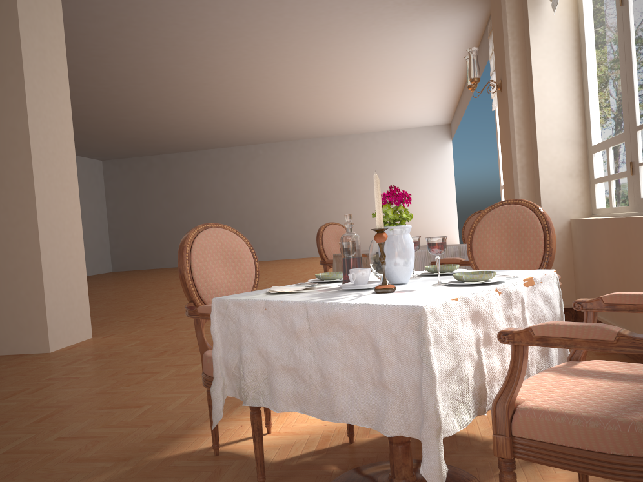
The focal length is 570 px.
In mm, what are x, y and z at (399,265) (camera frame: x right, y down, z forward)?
(230, 73, 1692)

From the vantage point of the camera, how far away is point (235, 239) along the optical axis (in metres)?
2.46

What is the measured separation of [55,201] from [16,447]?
10.2ft

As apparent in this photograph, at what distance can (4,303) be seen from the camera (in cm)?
499

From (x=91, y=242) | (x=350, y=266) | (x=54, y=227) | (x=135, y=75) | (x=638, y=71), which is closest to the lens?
(x=350, y=266)

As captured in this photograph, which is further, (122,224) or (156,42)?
(122,224)

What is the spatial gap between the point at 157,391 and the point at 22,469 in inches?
42.0

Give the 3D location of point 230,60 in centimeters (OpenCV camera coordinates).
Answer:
(-161, -319, 1016)

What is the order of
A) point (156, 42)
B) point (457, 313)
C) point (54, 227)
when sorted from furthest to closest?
point (156, 42) > point (54, 227) > point (457, 313)

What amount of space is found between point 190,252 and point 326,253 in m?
2.66

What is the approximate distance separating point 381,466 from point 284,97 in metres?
12.0

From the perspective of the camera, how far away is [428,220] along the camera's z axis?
1877cm

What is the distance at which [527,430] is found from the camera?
49.7 inches

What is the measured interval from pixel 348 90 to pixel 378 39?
11.3 ft

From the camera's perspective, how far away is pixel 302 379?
1516mm

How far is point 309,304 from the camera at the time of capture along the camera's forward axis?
1.49 m

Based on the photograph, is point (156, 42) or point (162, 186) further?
point (162, 186)

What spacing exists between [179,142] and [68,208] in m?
13.1

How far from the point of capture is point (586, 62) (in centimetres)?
411

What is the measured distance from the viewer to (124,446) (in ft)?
8.06

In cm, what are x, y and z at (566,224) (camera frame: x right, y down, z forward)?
(183, -13, 428)

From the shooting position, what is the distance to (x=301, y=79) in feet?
38.6

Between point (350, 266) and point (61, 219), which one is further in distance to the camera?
point (61, 219)
